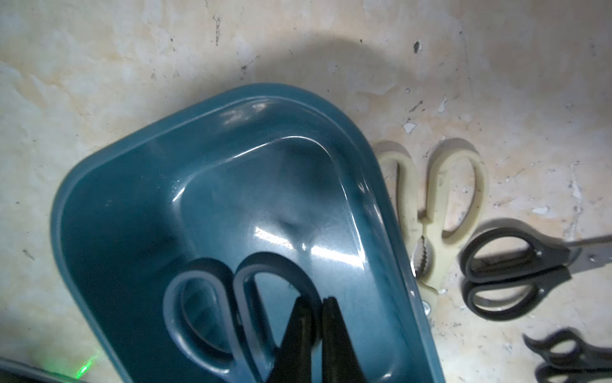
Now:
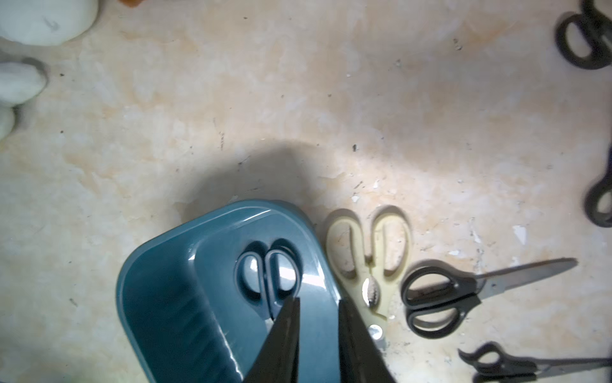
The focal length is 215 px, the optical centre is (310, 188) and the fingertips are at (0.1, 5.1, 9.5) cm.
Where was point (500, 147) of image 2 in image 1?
out of view
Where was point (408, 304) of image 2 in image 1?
[471, 276]
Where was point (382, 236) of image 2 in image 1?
[446, 182]
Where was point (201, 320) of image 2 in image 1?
[191, 284]
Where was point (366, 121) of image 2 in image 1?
[439, 4]
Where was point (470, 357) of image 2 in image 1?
[540, 345]
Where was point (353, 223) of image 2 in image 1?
[404, 162]
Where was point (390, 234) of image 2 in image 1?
[454, 180]
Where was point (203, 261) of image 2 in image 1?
[193, 207]
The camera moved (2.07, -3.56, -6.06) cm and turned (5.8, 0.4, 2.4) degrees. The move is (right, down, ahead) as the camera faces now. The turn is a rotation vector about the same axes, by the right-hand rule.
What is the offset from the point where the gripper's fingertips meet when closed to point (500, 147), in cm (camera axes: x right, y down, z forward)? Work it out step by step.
Match in image 1: out of view, so can't triangulate
Estimated depth ~ 19.7 cm
Right of the camera ~ 17.5 cm
Down from the camera ~ -3.5 cm
Offset = (right, down, depth) - fingertips = (17.5, -3.5, 19.7) - (0.1, 5.1, 9.5) = (17.4, -8.6, 10.2) cm
If I closed now, would that point be between the fingertips? no
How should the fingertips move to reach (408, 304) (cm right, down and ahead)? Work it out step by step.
Match in image 1: (471, 276)
Lens distortion: small
With the camera's turn undone = (471, 276) rotated by (-5.8, -0.4, -2.4) degrees = (480, 295)
Disparity in x = 480 - 408 = 72 px
Pixels from centre = 480 - 310 = 170 px
Depth = (focal length * move right - pixels from centre * move ahead) / disparity = (215 * 2.07 - 170 * (-6.06)) / 72 = (445.05 - (-1030.2)) / 72 = 1475.25 / 72 = 20.5 cm
Right of the camera ~ 9.4 cm
Down from the camera ~ 10.3 cm
Offset = (right, down, depth) - fingertips = (9.4, 10.3, 20.5) - (0.1, 5.1, 9.5) = (9.3, 5.2, 11.0) cm
If I closed now, would that point be between the fingertips? no
